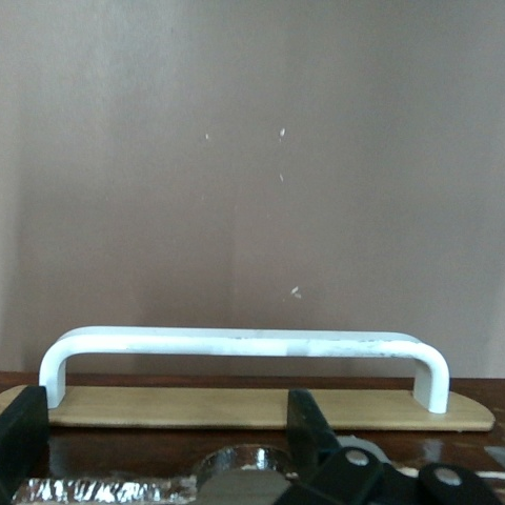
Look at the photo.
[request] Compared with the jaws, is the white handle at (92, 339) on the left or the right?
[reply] Going by the photo, left.
